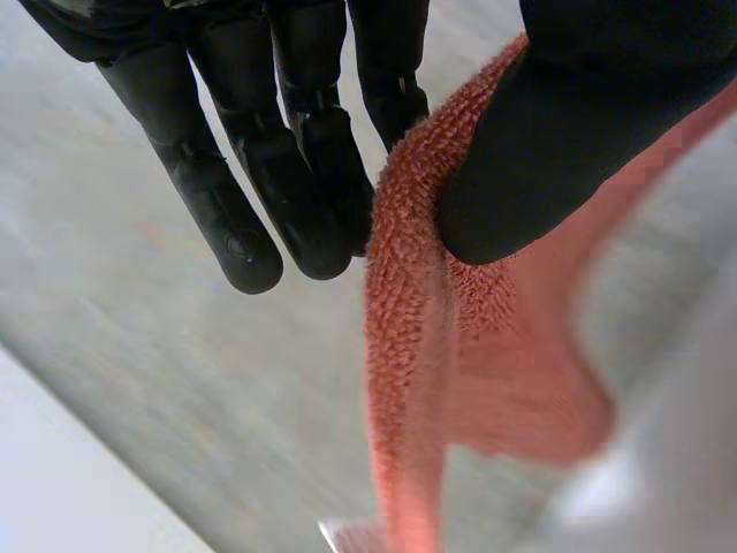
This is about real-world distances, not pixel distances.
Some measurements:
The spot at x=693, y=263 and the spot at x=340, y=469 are 483 millimeters apart.
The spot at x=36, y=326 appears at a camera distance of 553 millimeters.
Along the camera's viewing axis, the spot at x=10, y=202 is 579 millimeters out.
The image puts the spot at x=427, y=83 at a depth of 582 millimeters.
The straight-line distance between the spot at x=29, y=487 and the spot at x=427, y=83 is 672 millimeters.
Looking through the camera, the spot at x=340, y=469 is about 516 millimeters away.
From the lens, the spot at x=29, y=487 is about 502 millimeters away.
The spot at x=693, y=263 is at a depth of 535 millimeters.
